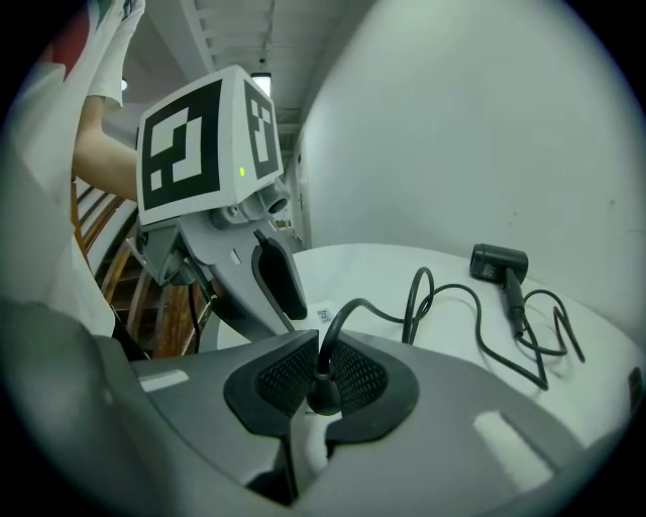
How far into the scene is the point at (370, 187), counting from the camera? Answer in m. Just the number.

0.775

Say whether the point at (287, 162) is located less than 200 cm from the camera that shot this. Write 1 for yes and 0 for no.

0

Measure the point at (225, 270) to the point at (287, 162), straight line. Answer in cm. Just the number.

468.0

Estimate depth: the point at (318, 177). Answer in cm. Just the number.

167.3

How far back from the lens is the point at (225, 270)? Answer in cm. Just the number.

9.7

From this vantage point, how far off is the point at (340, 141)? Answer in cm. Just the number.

99.8

